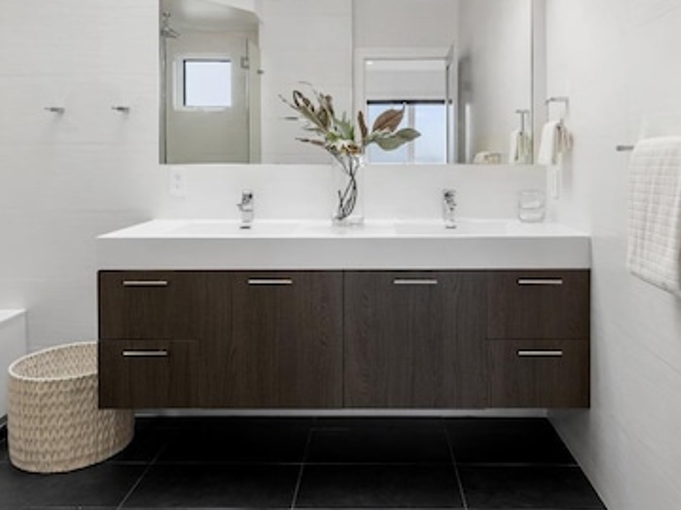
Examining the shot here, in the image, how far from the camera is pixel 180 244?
2088 mm

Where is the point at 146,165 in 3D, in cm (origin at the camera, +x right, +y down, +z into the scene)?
(-81, -39, 265)

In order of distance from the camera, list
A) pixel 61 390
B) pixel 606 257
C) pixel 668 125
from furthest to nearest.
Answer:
pixel 61 390
pixel 606 257
pixel 668 125

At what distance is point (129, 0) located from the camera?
2.57 metres

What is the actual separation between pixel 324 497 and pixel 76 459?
0.93 m

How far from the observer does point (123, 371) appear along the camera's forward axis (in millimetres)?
2133

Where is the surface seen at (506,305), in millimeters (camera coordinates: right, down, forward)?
(549, 162, 2023)

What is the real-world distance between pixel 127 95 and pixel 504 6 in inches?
64.2

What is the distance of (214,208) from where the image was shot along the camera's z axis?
105 inches

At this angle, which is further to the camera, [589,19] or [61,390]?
[61,390]

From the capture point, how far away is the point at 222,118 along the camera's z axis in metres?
2.63

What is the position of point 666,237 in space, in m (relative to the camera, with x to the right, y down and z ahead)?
(0.69, -0.04, 1.25)

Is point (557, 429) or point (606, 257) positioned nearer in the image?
point (606, 257)

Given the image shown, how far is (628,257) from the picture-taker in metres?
1.45

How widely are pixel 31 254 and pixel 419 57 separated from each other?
184 centimetres

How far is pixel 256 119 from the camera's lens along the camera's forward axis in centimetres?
262

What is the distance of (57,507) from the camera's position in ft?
6.98

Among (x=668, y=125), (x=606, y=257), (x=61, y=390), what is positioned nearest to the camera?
(x=668, y=125)

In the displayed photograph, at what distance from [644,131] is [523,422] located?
4.87 ft

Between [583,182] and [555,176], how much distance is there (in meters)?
0.33

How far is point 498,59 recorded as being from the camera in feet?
8.12

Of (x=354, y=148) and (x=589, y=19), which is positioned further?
(x=354, y=148)

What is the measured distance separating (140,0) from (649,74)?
2.04 m
